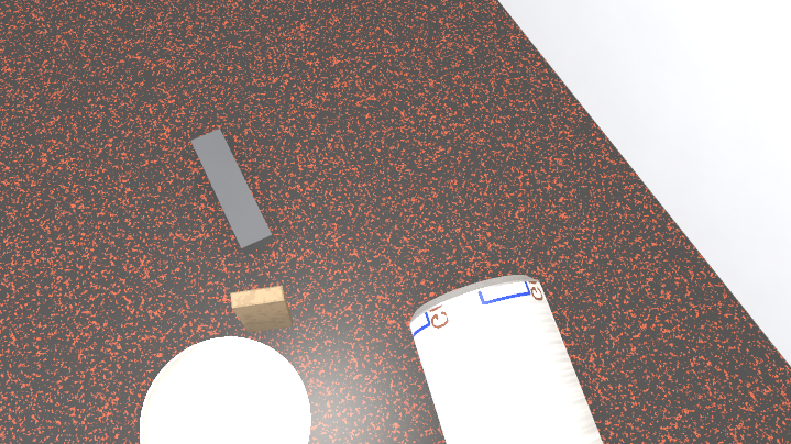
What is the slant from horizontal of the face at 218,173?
0 degrees
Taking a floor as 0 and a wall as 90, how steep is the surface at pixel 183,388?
42 degrees
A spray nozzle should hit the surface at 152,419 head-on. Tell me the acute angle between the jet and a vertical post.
61 degrees
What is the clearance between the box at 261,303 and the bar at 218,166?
3.8 cm
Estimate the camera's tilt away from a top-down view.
23 degrees
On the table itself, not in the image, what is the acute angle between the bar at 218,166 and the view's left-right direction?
62 degrees
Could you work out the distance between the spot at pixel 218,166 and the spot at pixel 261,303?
10.8 cm
